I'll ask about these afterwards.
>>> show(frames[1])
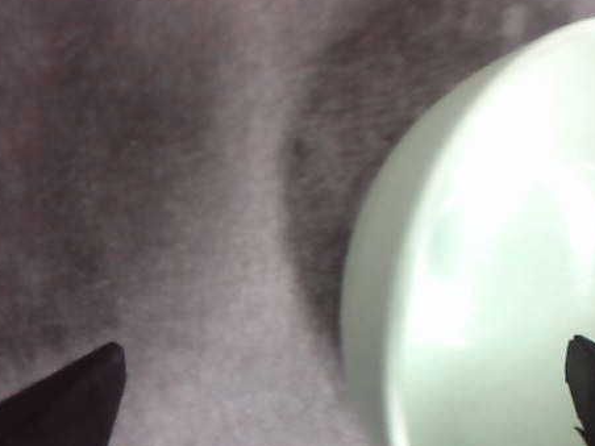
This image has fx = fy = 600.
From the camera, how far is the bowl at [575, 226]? 0.181 meters
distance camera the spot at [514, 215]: 0.176 meters
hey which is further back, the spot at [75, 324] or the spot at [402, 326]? the spot at [75, 324]
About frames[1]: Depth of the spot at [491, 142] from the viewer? 0.164 meters
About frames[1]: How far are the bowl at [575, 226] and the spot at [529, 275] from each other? 0.021 meters
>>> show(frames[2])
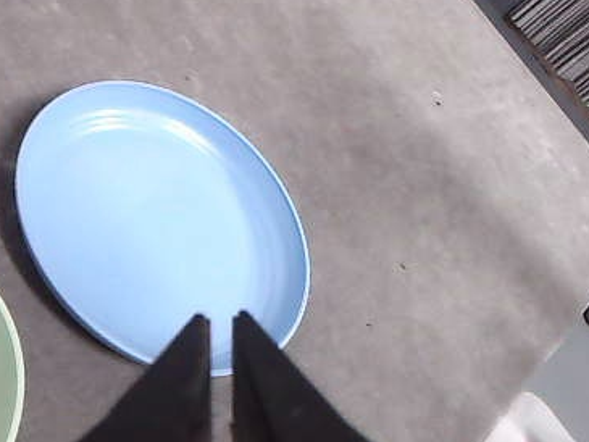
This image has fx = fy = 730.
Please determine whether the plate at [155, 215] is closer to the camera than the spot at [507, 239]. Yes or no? yes
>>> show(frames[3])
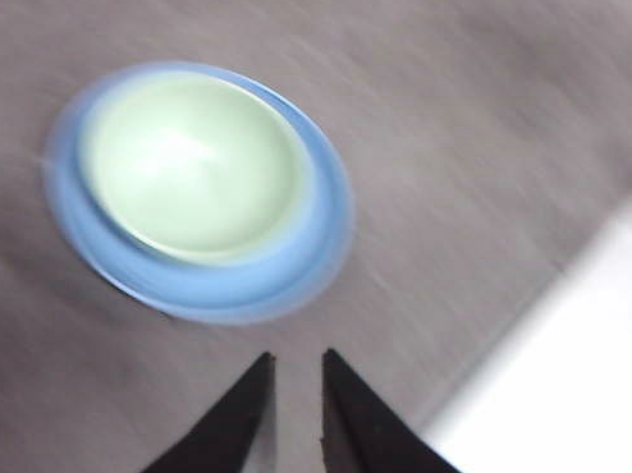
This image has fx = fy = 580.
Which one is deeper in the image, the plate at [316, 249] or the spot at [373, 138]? the spot at [373, 138]
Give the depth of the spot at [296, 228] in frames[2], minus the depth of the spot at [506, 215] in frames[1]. 0.326 meters
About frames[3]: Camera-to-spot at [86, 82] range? 0.436 meters
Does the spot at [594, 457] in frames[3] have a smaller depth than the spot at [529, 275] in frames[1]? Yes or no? no
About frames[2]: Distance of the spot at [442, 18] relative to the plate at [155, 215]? 0.603 meters
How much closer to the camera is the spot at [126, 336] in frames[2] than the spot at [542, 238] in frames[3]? 0.105 meters
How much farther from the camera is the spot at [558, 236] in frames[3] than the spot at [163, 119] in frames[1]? 0.361 meters
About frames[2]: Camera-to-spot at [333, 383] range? 0.483 meters
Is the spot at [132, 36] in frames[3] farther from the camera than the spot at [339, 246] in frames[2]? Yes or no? no
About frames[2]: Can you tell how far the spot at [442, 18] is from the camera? 0.928 meters
